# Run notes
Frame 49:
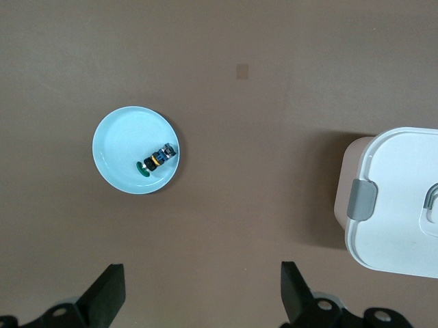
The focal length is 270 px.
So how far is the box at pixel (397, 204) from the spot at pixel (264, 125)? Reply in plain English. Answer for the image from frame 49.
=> The box at pixel (397, 204) and the spot at pixel (264, 125) are 27.4 cm apart.
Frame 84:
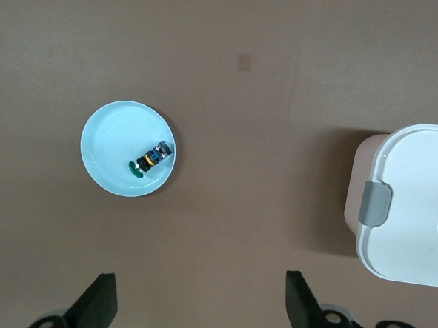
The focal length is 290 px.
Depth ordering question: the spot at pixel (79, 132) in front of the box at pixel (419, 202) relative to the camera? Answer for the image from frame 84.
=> no
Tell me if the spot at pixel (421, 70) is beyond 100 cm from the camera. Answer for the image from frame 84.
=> no
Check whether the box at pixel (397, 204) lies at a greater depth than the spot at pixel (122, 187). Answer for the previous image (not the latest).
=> no
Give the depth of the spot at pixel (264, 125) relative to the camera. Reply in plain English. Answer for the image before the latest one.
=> From the lens, the spot at pixel (264, 125) is about 54.8 cm away.
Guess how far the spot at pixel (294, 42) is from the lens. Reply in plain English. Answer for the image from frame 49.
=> The spot at pixel (294, 42) has a depth from the camera of 51.7 cm.
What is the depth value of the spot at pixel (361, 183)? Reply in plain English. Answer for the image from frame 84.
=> The spot at pixel (361, 183) has a depth from the camera of 45.0 cm.
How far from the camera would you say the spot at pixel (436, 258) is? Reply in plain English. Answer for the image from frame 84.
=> The z-distance from the camera to the spot at pixel (436, 258) is 41.0 cm.
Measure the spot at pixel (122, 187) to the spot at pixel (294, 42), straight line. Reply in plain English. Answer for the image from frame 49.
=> The Euclidean distance from the spot at pixel (122, 187) to the spot at pixel (294, 42) measures 46.3 cm.
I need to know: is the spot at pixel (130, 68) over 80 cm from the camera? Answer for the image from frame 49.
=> no
